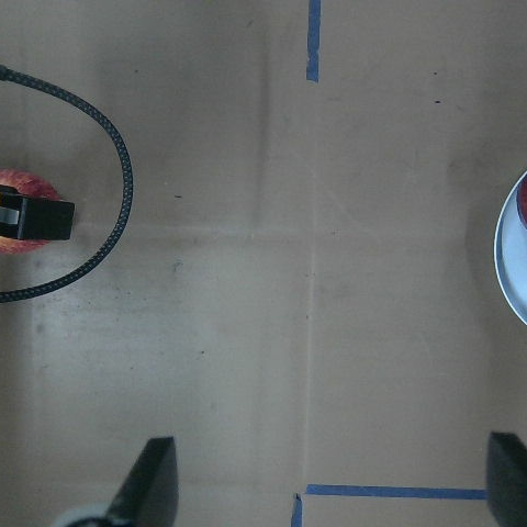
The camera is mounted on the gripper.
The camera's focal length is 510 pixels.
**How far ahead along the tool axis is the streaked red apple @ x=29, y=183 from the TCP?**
roughly 258 mm

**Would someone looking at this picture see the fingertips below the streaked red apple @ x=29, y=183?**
yes

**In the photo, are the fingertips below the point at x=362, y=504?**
no

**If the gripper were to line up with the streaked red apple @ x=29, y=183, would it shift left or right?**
left

